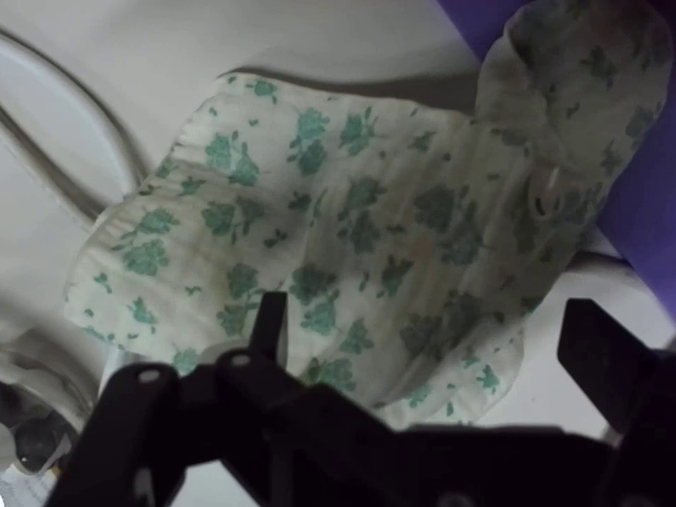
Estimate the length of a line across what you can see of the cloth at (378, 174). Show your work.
Actual size: about 15.7 cm
Endpoints: (216, 85), (561, 275)
Size in the image = sqrt((561 - 216)^2 + (275 - 85)^2) = 394 px
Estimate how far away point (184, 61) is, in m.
0.219
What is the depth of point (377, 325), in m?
0.162
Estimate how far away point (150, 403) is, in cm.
9.9
